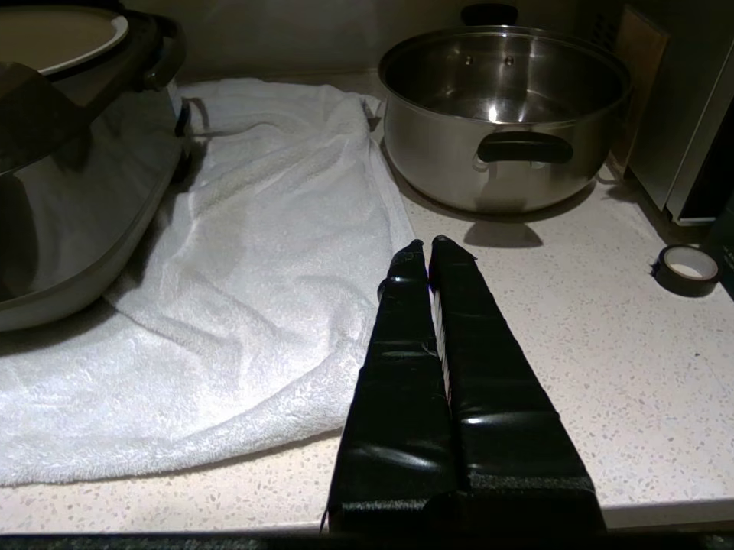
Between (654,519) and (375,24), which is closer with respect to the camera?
(654,519)

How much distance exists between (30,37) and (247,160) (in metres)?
0.223

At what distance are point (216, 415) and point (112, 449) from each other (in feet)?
0.222

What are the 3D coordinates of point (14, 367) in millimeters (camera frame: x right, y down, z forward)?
(-263, 69, 383)

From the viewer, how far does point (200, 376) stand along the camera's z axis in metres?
0.374

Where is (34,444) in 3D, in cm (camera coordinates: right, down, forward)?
(-22.3, 11.3, 34.3)

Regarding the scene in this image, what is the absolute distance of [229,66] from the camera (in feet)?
2.331

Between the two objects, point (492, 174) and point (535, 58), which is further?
point (535, 58)

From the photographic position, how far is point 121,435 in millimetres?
344

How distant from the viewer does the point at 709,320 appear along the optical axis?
40.4cm

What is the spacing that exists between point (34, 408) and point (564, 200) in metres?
0.506

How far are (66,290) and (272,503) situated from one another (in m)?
0.209

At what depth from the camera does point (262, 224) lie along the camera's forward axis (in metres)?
0.504

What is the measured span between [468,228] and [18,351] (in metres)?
0.396

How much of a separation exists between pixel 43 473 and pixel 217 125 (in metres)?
0.432

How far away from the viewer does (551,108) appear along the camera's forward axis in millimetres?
589

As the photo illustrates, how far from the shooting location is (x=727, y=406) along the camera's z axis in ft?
1.146

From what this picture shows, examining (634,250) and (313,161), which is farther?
(313,161)

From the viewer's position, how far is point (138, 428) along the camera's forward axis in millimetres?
347

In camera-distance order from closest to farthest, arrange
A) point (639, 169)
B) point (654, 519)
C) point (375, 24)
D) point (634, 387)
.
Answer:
point (654, 519)
point (634, 387)
point (639, 169)
point (375, 24)

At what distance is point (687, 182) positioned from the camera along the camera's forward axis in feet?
1.401

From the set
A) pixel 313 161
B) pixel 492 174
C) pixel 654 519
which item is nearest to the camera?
pixel 654 519

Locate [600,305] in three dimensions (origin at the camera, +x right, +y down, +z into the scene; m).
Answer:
(0.199, 0.026, 0.418)
